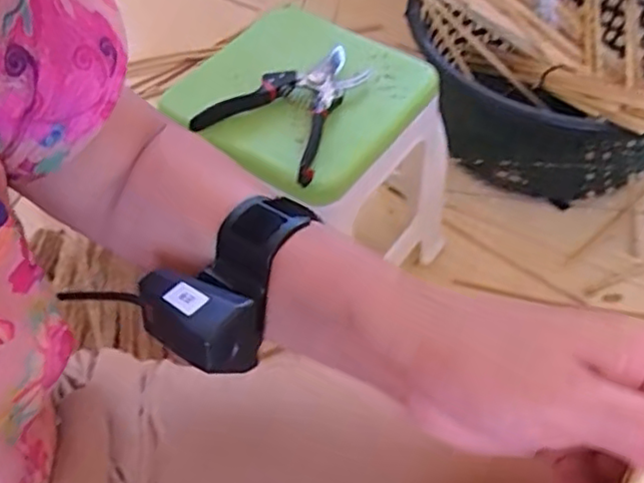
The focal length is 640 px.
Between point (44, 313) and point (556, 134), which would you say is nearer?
point (44, 313)

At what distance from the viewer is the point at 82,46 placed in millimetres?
279

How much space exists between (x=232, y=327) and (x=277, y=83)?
0.48 metres

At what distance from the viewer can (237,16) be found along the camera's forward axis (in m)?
1.46

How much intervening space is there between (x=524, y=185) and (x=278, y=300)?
85.7 centimetres

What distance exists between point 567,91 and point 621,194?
20.0cm

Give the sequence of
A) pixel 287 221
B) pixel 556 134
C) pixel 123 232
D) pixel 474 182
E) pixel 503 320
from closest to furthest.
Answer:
pixel 503 320, pixel 287 221, pixel 123 232, pixel 556 134, pixel 474 182

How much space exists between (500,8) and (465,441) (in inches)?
39.46

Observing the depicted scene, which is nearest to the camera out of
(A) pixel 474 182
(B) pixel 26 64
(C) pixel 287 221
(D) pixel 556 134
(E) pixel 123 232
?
(B) pixel 26 64

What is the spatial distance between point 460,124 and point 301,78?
45.2 cm

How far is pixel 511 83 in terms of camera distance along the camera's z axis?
112.3 centimetres

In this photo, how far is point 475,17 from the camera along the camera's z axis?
106.7 centimetres

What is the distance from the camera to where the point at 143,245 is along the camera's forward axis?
347 millimetres

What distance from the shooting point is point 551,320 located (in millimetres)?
234

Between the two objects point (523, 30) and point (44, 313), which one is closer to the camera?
point (44, 313)

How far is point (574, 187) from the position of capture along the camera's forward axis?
1020 millimetres

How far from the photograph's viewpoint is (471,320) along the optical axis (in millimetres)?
240

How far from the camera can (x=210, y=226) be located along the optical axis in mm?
325

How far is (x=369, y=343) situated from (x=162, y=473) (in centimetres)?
21.9

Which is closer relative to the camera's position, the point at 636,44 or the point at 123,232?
the point at 123,232

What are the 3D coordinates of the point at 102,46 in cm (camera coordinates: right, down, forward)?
(-9.8, -8.7, 28.7)

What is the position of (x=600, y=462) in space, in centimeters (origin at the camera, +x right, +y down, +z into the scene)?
(10.6, 8.4, 24.8)

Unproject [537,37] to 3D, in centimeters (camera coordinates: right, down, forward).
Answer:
(35.9, -34.0, 108.1)
